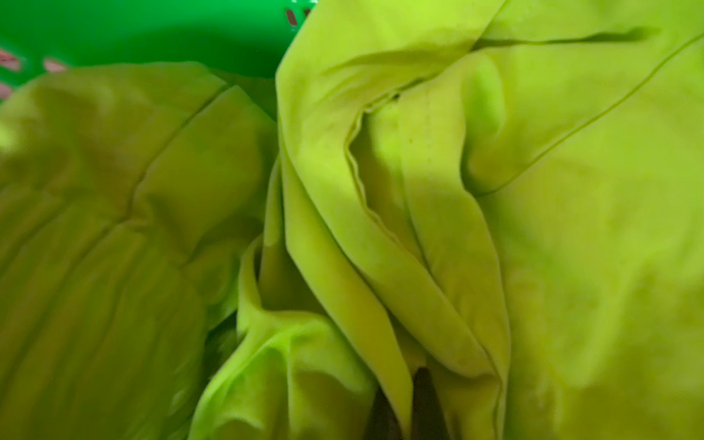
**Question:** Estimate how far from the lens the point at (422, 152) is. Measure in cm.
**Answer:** 10.1 cm.

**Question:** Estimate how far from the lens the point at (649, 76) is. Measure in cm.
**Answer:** 9.2 cm.

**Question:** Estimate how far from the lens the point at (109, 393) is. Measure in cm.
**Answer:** 8.9 cm.

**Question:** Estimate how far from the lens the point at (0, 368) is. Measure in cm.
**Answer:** 7.7 cm.

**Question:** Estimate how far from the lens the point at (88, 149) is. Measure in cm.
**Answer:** 9.3 cm.

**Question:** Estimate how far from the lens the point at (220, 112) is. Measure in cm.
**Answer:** 11.6 cm.

